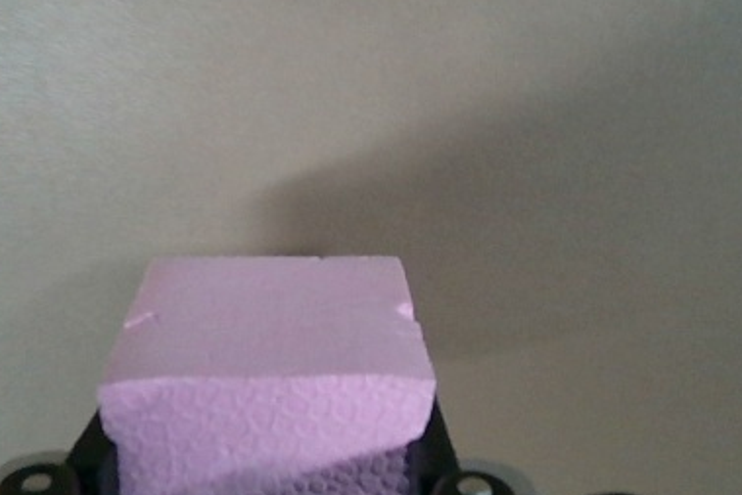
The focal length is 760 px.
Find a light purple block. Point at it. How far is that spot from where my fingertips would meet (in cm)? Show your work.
Where the fingertips would meet: at (273, 441), depth ≈ 16.4 cm
Light purple block: at (265, 396), depth ≈ 13.0 cm
Forward = object depth - fingertip depth = 13.0 - 16.4 = -3.4 cm
Right of the fingertips ≈ 0.1 cm
Down from the fingertips ≈ -2.1 cm
Total distance = sqrt(forward^2 + right^2 + down^2) = sqrt((-3.4)^2 + 0.1^2 + (-2.1)^2) = 4.0 cm
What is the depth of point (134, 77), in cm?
22.6
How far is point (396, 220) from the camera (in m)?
0.236
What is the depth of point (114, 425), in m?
0.132
